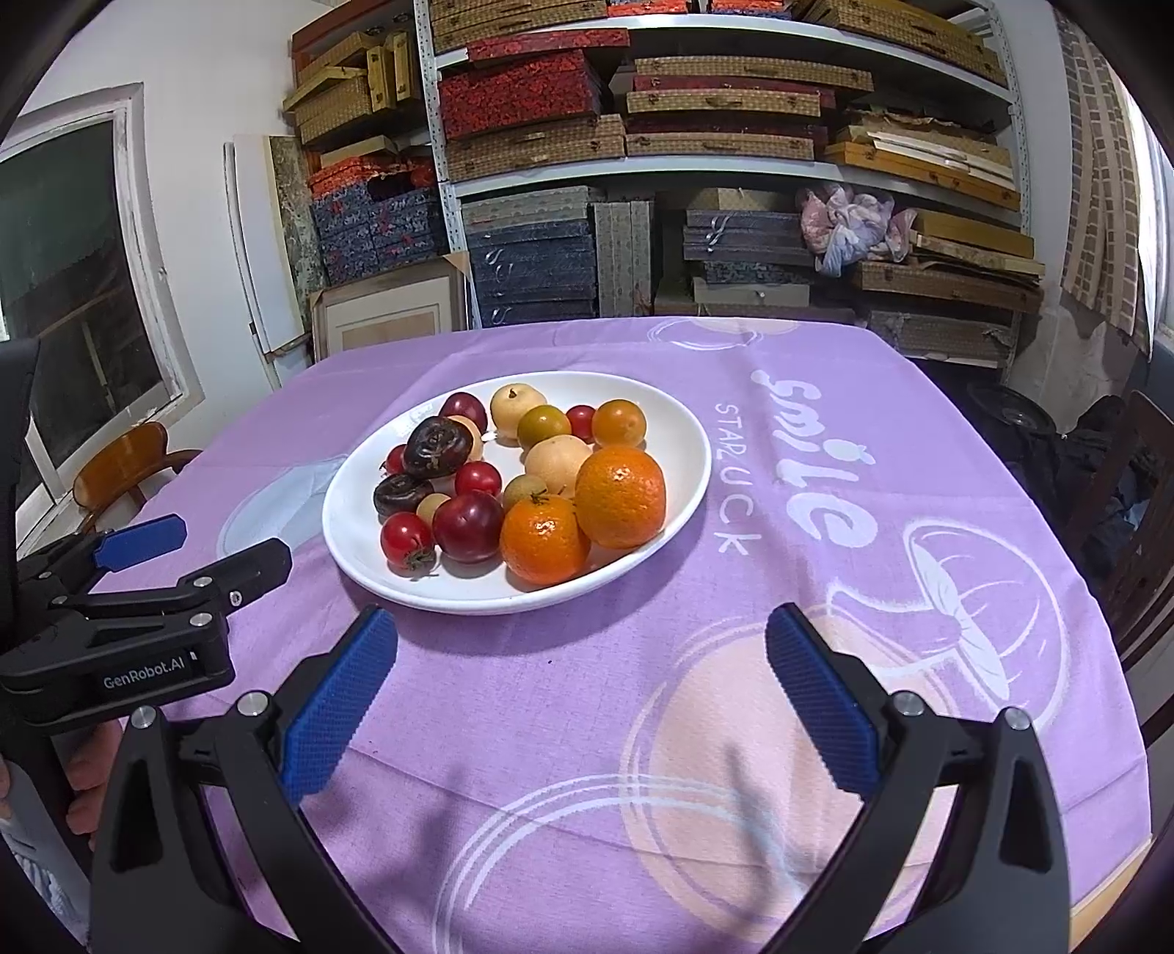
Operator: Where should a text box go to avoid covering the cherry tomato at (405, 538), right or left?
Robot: right
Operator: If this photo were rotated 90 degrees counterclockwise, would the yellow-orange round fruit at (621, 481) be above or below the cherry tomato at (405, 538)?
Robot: above
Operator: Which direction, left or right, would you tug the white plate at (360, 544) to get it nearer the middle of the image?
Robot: right
